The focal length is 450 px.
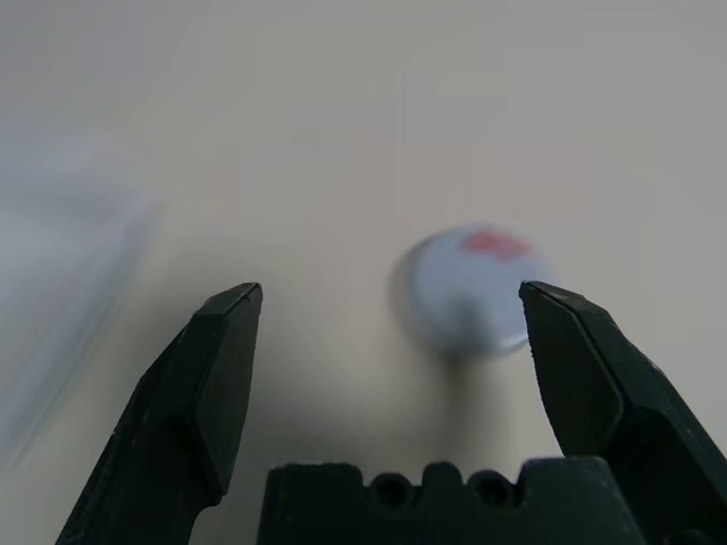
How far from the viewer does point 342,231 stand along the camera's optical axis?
0.177m

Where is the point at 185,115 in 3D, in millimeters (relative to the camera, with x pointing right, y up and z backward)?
(-85, 78, -222)

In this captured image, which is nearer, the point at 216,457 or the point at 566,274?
the point at 216,457

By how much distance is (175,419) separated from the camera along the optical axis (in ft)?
0.251

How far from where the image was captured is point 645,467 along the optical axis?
0.077 meters

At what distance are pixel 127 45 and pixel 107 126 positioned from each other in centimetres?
7.6

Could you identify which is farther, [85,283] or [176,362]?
[85,283]

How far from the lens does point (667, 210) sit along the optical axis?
170 millimetres

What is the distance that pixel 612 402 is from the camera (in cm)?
7.9

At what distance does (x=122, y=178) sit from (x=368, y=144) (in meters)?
0.111

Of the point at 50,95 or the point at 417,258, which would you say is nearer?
the point at 417,258

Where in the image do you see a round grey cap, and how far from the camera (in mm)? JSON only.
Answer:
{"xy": [477, 290], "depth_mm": 159}

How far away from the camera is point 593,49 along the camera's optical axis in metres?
0.226

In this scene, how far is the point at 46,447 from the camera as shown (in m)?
0.139

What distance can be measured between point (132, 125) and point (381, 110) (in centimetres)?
12.3

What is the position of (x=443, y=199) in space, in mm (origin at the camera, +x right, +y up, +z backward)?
(36, 29, -182)

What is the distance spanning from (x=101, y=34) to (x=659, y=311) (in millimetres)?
327

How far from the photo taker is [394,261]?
0.549 feet
